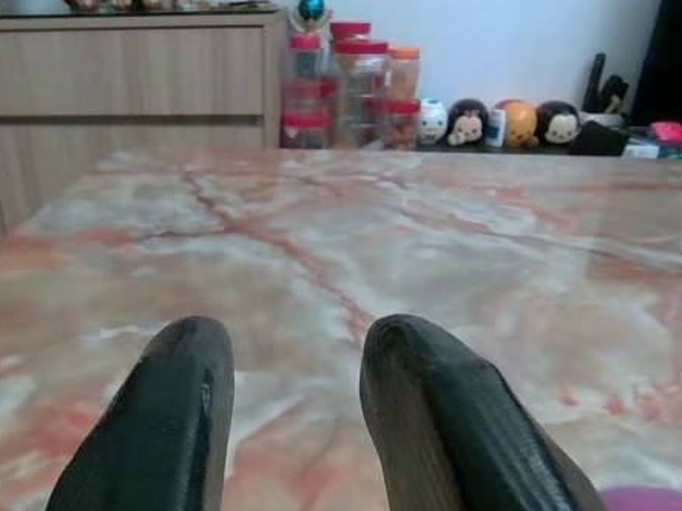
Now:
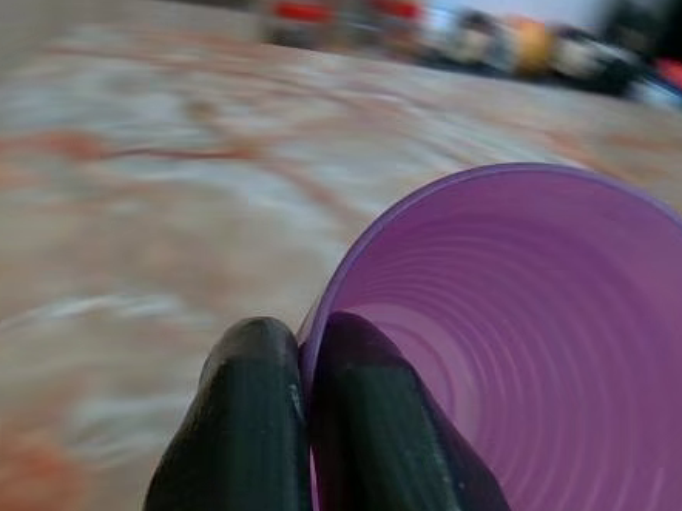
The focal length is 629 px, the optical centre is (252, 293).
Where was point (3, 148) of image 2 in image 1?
[56, 243]
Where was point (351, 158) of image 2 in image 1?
[322, 223]
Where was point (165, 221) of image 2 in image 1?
[174, 277]
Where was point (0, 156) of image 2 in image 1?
[54, 248]
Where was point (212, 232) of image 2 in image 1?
[208, 281]
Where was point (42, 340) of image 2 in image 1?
[85, 353]
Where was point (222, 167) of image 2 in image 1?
[220, 239]
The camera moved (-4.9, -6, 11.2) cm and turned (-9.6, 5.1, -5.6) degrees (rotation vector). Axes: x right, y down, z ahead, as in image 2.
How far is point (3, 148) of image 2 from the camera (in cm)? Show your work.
Same point in image 1: (56, 243)
Lens distortion: small
Without the rotation = (56, 243) rotated by (9.6, -5.1, 5.6) degrees = (-3, 108)
Shift in y = 108 − 148 = -40 px
Pixels from centre = 108 − 293 = -185 px
Depth = (focal length × move down − pixels from centre × move ahead) / shift = (629 × (-6) − (-185) × 11.2) / (-40) = (-3774 − (-2072)) / (-40) = -1702 / (-40) = 42.5 cm
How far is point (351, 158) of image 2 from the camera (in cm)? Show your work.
Same point in image 1: (322, 223)
Lens distortion: small
Without the rotation = (322, 223) rotated by (9.6, -5.1, 5.6) degrees = (279, 119)
Shift in x = 279 − 351 = -72 px
Pixels from centre = 279 − 252 = 27 px
Depth = (focal length × move right − pixels from centre × move ahead) / shift = (629 × (-4.9) − 27 × 11.2) / (-72) = (-3082.1 − 302.4) / (-72) = -3384.5 / (-72) = 47.0 cm
